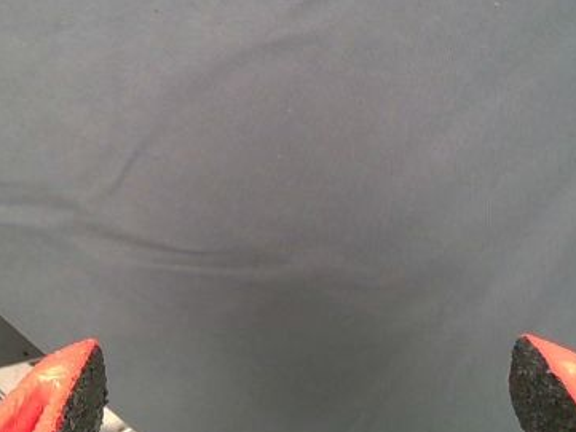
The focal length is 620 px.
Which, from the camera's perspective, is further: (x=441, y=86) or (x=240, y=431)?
(x=240, y=431)

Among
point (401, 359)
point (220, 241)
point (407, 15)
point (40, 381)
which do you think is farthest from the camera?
point (401, 359)

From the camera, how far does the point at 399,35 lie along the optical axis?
0.246 metres

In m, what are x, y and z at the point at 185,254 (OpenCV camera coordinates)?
(-0.045, 0.017, 0.267)

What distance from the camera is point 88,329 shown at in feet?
0.897

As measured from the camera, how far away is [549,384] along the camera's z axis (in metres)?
0.088

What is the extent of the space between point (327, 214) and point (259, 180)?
0.033 meters

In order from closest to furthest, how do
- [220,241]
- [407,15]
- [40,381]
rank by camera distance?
[40,381], [407,15], [220,241]

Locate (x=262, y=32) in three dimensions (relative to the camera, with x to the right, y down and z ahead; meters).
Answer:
(-0.010, -0.072, 0.242)

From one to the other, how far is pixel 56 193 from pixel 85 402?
0.184 metres

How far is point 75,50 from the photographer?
0.781 feet

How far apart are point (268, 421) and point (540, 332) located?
0.133 m

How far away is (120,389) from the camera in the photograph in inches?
11.16

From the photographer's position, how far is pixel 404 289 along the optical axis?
27.8cm

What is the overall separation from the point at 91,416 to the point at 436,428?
0.243 meters

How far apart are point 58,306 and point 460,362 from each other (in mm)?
186

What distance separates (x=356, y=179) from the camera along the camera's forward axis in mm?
262

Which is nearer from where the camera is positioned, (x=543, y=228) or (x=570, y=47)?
(x=570, y=47)

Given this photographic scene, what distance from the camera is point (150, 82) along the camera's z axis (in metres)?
0.244

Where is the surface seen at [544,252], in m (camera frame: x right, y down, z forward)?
(0.113, 0.016, 0.278)

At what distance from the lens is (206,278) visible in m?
0.271

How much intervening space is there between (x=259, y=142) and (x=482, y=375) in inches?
6.00

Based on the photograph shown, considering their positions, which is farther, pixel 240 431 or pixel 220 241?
pixel 240 431
